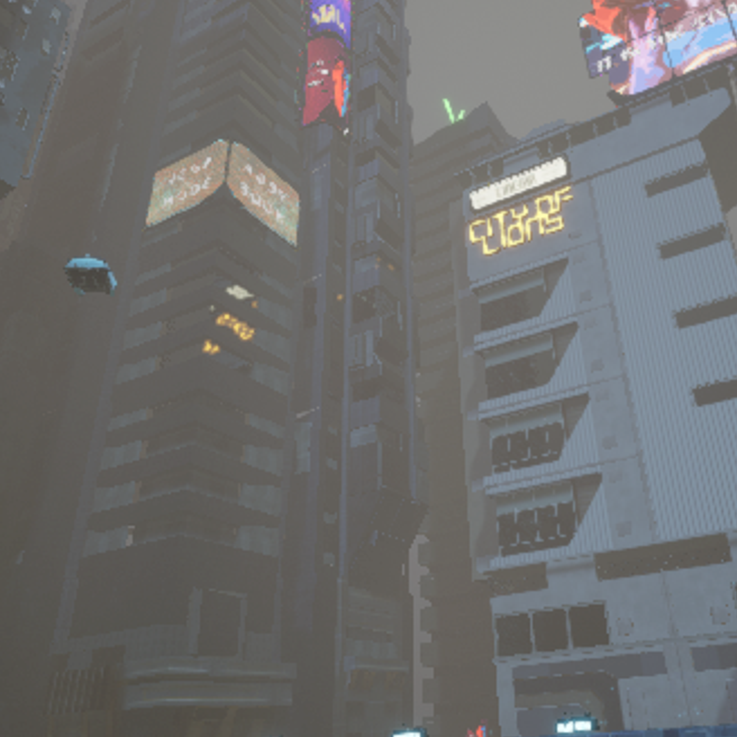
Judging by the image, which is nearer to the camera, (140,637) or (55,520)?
(140,637)

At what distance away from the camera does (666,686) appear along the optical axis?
4124 cm

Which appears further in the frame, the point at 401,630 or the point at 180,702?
the point at 401,630

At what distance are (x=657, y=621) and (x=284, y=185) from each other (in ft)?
148

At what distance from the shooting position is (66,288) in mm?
57116

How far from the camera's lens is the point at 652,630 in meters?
42.7

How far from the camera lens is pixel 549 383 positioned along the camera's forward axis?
53068 mm

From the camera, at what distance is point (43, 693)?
46093 mm

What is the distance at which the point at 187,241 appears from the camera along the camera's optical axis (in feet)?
186

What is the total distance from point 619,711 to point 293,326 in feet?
118

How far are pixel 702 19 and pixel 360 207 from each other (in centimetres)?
3369

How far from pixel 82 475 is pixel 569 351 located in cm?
3514

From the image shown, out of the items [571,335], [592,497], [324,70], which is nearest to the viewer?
[592,497]

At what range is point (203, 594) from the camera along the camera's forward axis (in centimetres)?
4474

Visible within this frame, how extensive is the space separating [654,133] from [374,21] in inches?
1380

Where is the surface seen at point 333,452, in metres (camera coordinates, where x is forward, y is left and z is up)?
(54.90, 2.20, -6.15)

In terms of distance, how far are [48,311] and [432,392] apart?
3791cm

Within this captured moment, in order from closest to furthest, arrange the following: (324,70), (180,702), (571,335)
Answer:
(180,702), (571,335), (324,70)

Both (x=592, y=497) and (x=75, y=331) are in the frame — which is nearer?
(x=592, y=497)

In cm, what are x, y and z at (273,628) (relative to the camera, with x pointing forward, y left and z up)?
(4923, 583, -1683)

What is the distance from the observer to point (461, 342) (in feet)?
207

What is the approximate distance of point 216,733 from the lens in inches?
1692

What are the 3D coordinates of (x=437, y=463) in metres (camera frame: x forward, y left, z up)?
(73.49, -7.42, -9.57)
